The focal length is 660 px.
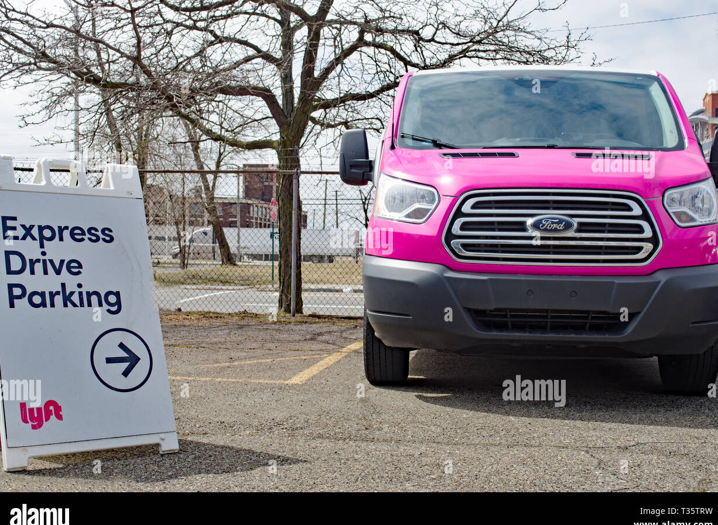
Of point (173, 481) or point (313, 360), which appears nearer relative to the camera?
point (173, 481)

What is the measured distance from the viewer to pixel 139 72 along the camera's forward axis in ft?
29.1

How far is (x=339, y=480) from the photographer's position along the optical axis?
278 cm

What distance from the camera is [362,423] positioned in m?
3.76

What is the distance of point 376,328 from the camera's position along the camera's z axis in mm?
4243

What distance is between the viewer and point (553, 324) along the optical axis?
3935 mm

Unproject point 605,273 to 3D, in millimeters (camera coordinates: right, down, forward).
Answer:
(1440, 62, 3838)

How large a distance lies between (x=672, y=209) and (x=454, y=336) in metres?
1.51

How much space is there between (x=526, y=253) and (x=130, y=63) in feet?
22.6

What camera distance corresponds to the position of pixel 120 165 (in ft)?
11.6

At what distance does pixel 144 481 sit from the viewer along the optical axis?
2.77 meters

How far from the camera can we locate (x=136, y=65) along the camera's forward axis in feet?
28.7

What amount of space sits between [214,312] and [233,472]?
7901 millimetres

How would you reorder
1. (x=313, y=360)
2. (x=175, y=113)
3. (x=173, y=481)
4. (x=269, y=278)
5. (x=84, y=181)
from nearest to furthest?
(x=173, y=481), (x=84, y=181), (x=313, y=360), (x=175, y=113), (x=269, y=278)

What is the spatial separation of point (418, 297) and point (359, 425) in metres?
0.84

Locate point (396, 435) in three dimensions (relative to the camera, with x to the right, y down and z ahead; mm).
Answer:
(199, 926, 3517)

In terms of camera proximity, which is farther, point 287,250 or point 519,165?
point 287,250

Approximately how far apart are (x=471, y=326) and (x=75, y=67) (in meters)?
6.71

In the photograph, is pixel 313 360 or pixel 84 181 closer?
pixel 84 181

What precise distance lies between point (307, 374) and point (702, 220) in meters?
3.08

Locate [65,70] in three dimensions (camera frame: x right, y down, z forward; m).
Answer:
(-3.67, -2.40, 8.25)

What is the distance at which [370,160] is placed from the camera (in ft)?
16.8

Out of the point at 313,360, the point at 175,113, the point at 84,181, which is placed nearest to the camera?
the point at 84,181
